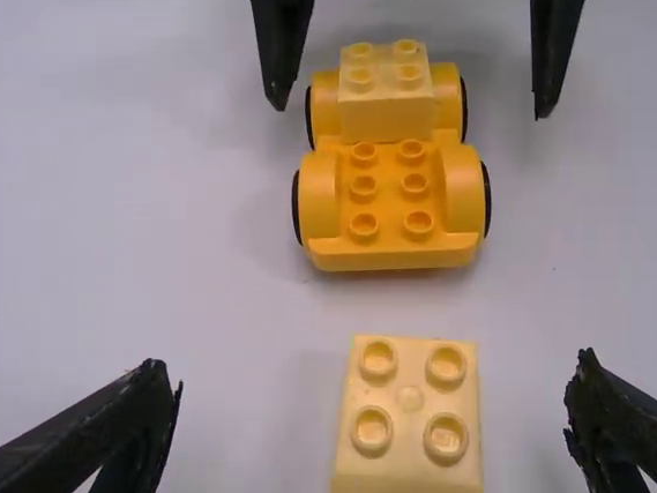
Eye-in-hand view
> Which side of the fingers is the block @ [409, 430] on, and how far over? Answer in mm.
Right by 10 mm
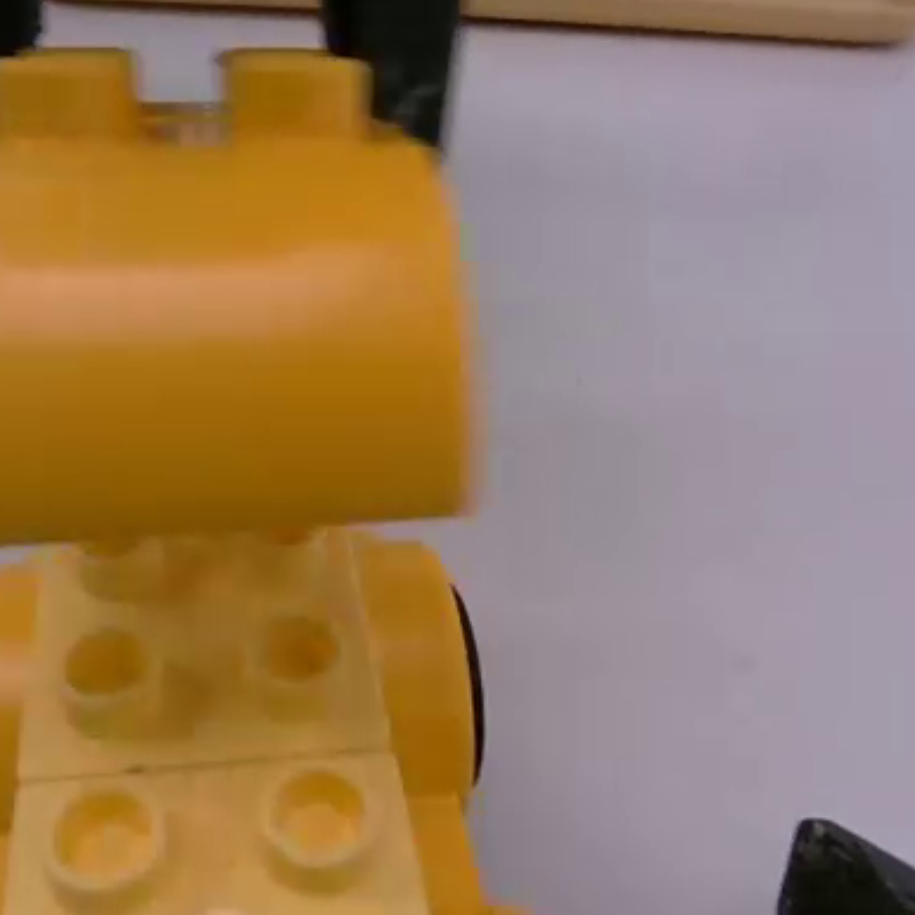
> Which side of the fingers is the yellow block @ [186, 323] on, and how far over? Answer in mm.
Left by 9 mm
